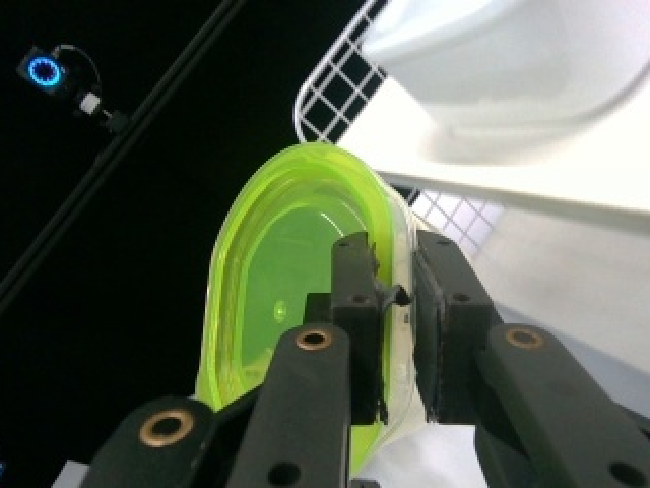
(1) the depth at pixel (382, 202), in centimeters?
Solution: approximately 12.4 centimeters
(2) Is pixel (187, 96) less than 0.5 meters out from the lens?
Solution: no
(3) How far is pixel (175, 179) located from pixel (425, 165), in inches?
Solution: approximately 39.6 inches
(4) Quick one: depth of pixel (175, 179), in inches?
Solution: approximately 44.8 inches
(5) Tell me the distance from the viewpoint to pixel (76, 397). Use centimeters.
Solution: approximately 119.9 centimeters
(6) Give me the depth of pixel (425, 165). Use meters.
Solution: approximately 0.235 meters
